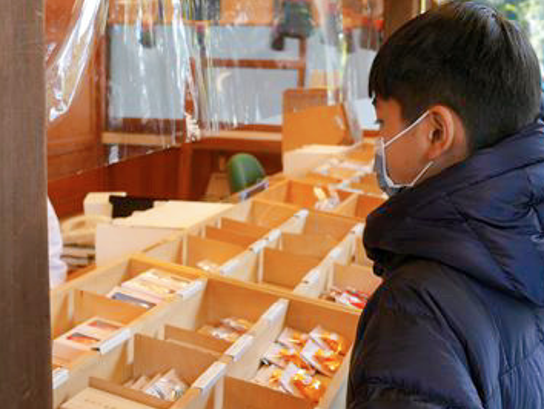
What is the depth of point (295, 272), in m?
2.877
